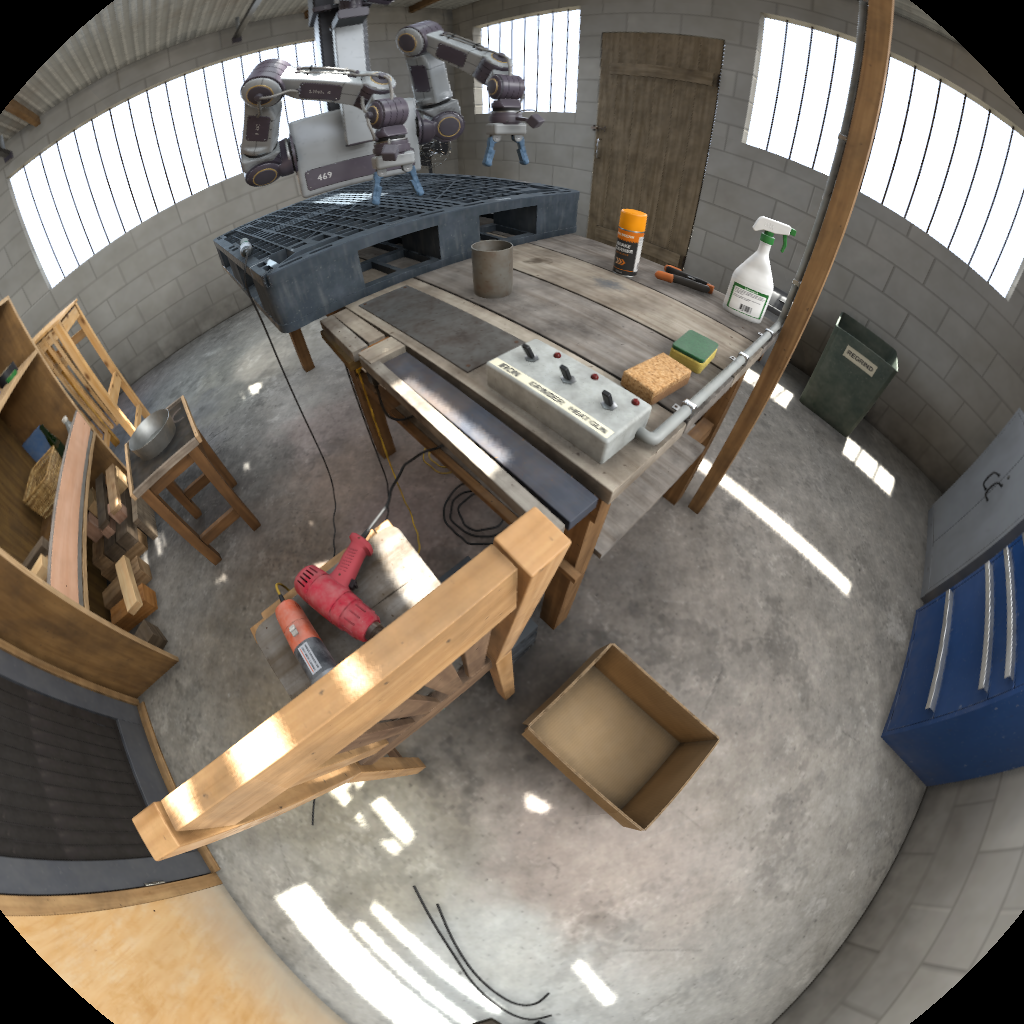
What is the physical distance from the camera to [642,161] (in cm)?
181.9

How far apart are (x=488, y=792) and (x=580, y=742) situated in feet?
0.946

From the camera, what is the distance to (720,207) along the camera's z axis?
67.18 inches

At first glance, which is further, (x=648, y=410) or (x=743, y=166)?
(x=743, y=166)

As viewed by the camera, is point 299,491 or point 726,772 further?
point 299,491

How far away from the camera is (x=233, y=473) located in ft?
4.856

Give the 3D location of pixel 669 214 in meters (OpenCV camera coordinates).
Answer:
(1.088, -2.056, 1.998)

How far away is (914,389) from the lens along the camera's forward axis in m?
1.375

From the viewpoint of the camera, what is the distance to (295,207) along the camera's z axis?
1.140 metres

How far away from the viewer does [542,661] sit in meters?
1.076

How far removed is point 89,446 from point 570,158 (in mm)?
3601

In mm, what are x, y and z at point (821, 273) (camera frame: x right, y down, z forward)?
(693, -534, 562)

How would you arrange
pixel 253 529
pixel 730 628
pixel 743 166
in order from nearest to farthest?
1. pixel 730 628
2. pixel 253 529
3. pixel 743 166

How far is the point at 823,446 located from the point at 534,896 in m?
2.306

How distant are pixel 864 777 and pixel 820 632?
612 millimetres

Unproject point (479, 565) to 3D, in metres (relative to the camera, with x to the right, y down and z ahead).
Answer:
(-0.019, 0.032, 0.232)

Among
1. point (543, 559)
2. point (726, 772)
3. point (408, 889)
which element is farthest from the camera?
point (726, 772)

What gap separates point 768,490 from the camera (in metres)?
1.431

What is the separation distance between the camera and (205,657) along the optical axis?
1.018 meters

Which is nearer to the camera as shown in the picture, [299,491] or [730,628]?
[730,628]

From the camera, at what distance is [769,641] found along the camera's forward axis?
107.6cm

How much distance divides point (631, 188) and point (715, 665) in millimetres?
2984

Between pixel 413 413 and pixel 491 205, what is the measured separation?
2.323 feet
